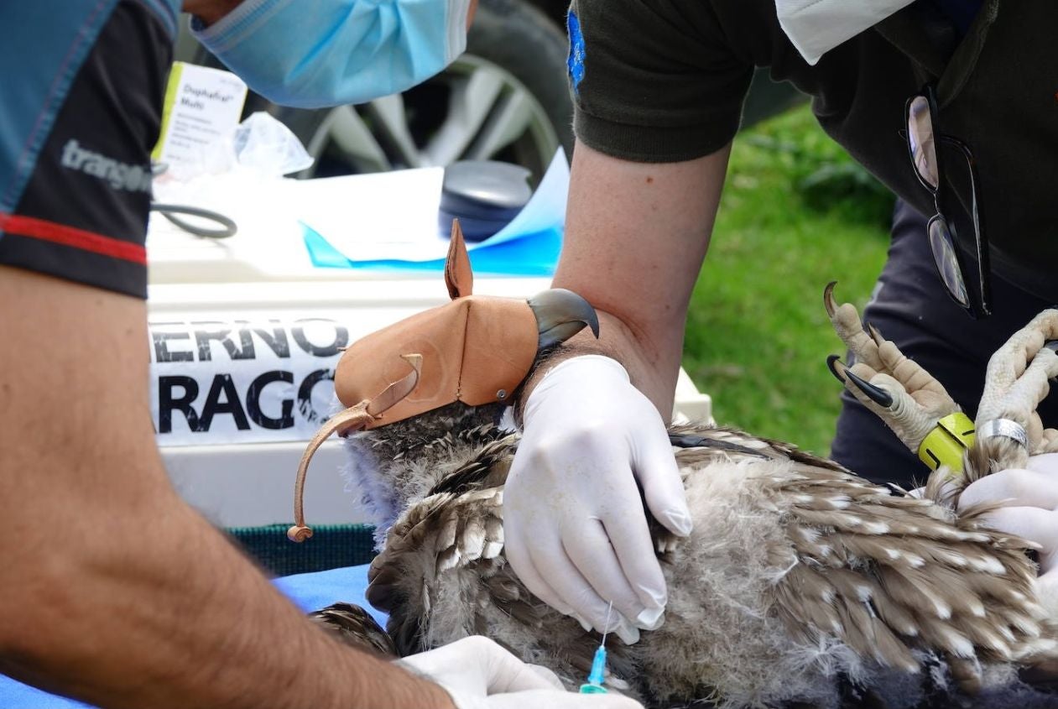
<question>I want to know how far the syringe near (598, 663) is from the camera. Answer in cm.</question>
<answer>95.4 centimetres</answer>
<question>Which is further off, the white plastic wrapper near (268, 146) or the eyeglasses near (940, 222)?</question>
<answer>The white plastic wrapper</answer>
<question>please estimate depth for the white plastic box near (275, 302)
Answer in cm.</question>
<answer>135.0 centimetres</answer>
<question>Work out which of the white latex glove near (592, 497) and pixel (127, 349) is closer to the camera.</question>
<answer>Pixel (127, 349)</answer>
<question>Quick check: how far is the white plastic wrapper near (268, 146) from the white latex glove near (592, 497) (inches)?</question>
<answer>31.1 inches</answer>
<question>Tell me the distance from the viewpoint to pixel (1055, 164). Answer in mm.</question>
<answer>1035 millimetres</answer>
